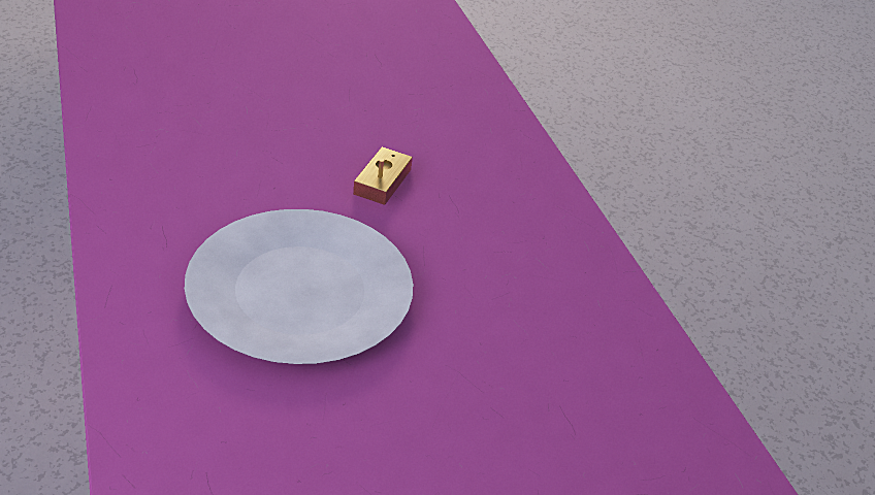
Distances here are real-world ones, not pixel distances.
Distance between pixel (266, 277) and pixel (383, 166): 18.9 cm
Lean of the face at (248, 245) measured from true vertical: 72°
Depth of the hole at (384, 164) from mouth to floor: 0.4 cm
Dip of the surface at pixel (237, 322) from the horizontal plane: 17°
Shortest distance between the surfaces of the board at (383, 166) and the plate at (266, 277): 5.5 cm
